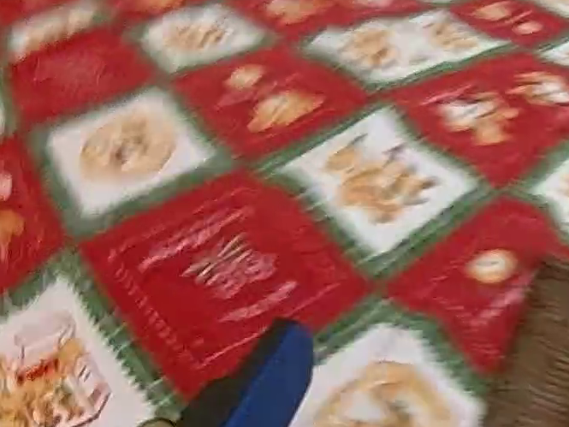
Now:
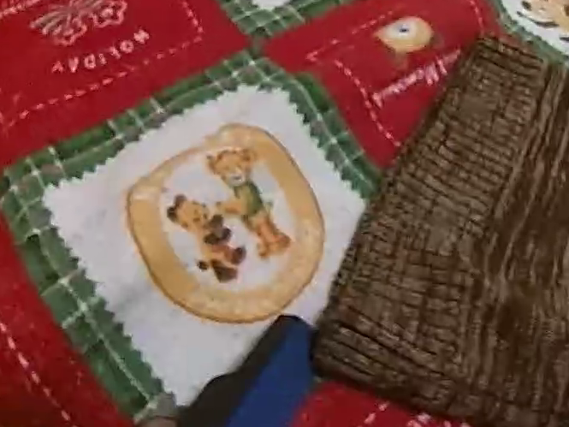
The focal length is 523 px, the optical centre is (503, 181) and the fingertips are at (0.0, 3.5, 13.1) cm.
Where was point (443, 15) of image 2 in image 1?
[516, 242]
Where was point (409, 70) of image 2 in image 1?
[496, 296]
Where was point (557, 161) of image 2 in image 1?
out of view
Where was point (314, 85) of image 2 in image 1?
[431, 319]
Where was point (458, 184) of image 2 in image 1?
[546, 386]
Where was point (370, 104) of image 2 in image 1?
[473, 329]
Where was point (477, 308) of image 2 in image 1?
out of view
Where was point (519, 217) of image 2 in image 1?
out of view
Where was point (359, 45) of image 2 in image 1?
[458, 280]
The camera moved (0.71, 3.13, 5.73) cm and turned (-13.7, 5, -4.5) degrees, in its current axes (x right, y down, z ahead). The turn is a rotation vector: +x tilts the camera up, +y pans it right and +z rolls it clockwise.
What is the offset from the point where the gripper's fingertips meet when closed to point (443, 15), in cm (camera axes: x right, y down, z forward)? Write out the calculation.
Match in image 1: (516, 242)
Lens distortion: too large to triangulate
Depth by eye ≈ 18.7 cm
Right of the camera ≈ -2.2 cm
Down from the camera ≈ -6.1 cm
Offset = (right, down, depth) − fingertips = (-2.2, -6.1, 18.7) − (0.0, 3.5, 13.1) = (-2.2, -9.6, 5.6) cm
Between the fingers? no
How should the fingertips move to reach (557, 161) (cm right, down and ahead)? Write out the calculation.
Match in image 1: out of view, so can't triangulate
Depth by eye ≈ 16.5 cm
Right of the camera = (x − centre x) × depth / focal length = (557 − 503) × 16.5 / 523 = 1.7 cm
Down from the camera = (y − centre y) × depth / focal length = (161 − 181) × 16.5 / 523 = -0.6 cm
Offset = (right, down, depth) − fingertips = (1.7, -0.6, 16.5) − (0.0, 3.5, 13.1) = (1.7, -4.1, 3.4) cm
Between the fingers? no
